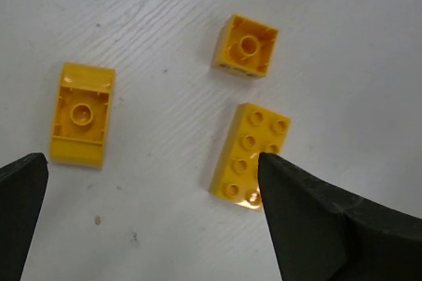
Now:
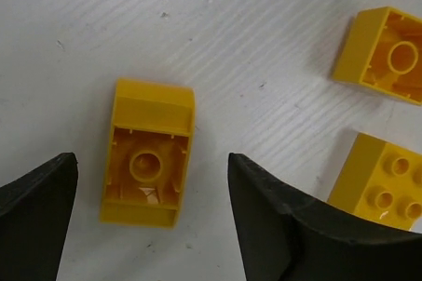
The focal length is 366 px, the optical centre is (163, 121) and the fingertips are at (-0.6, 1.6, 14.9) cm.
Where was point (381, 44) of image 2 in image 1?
[233, 37]
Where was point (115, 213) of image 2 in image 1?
[59, 146]
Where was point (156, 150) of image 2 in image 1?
[88, 103]
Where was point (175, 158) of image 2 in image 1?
[101, 109]
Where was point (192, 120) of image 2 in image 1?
[112, 85]
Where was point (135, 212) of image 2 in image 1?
[73, 146]
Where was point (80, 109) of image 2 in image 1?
[40, 83]
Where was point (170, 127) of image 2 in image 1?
[97, 87]
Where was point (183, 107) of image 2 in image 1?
[106, 76]
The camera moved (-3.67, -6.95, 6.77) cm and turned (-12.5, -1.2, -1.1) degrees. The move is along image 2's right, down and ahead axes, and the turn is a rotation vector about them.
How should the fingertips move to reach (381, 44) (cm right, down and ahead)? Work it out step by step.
Same point in image 1: (233, 37)
Lens distortion: small
With the camera's turn undone = (233, 37) rotated by (12.5, 1.2, 1.1) degrees = (249, -52)
Disparity in x = 249 - 381 = -132 px
Pixels from centre = 249 - 163 = 86 px
Depth = (focal length * move right - pixels from centre * move ahead) / disparity = (366 * (-3.67) - 86 * 6.77) / (-132) = (-1343.22 - 582.22) / (-132) = -1925.44 / (-132) = 14.6 cm
Right of the camera = (x - centre x) * depth / focal length = (381 - 163) * 14.6 / 366 = 8.7 cm
Down from the camera = (y - centre y) * depth / focal length = (44 - 121) * 14.6 / 366 = -3.1 cm
From the fingertips = (right, down, depth) - fingertips = (8.7, -3.1, 14.6) - (-0.6, 1.6, 14.9) = (9.3, -4.7, -0.3) cm
Is that point where the fingertips would close? no
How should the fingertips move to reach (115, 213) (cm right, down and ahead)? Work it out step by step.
Same point in image 1: (59, 146)
Lens distortion: small
With the camera's turn undone = (59, 146) rotated by (12.5, 1.2, 1.1) degrees = (67, 64)
Disparity in y = 64 - 213 = -149 px
Pixels from centre = 64 - 121 = -57 px
Depth = (focal length * move down - pixels from centre * move ahead) / disparity = (366 * (-6.95) - (-57) * 6.77) / (-149) = (-2543.7 - (-385.89)) / (-149) = -2157.81 / (-149) = 14.5 cm
Right of the camera = (x - centre x) * depth / focal length = (115 - 163) * 14.5 / 366 = -1.9 cm
Down from the camera = (y - centre y) * depth / focal length = (213 - 121) * 14.5 / 366 = 3.6 cm
From the fingertips = (right, down, depth) - fingertips = (-1.9, 3.6, 14.5) - (-0.6, 1.6, 14.9) = (-1.3, 2.0, -0.4) cm
Is that point where the fingertips would close? yes
